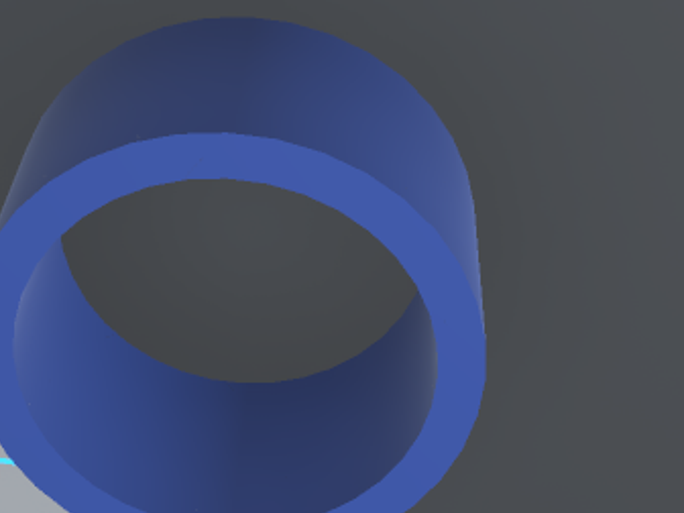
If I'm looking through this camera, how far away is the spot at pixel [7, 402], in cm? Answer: 30.5 cm
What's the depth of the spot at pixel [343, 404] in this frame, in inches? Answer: 13.5 in
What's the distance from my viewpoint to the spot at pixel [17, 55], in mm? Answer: 322 mm
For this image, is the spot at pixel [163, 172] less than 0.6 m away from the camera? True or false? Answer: true
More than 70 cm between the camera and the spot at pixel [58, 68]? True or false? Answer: false
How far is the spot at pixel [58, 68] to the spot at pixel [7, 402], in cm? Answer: 6.6 cm
